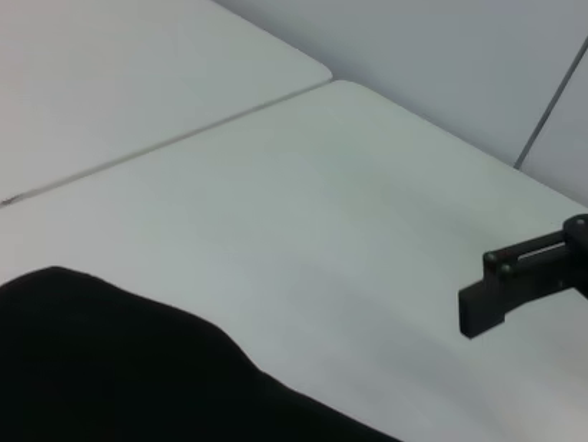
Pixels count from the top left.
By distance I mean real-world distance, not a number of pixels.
dist pixel column 116, row 25 to pixel column 385, row 46	26.6 centimeters.
dist pixel column 443, row 431 to pixel column 43, row 59	39.3 centimeters.
dist pixel column 466, row 251 to pixel column 409, row 171	11.3 centimeters.
pixel column 116, row 25 depth	74.8 centimeters.
pixel column 195, row 15 depth estimate	84.9 centimeters.
pixel column 43, row 59 depth value	64.2 centimeters.
